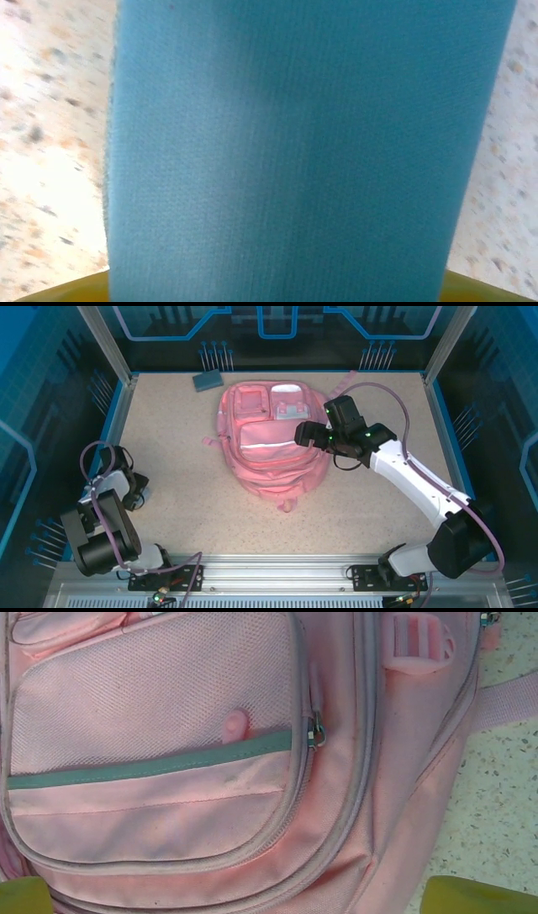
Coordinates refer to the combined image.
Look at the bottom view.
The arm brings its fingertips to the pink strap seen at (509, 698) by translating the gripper 170 millimetres right, 1 millimetre up and 155 millimetres forward.
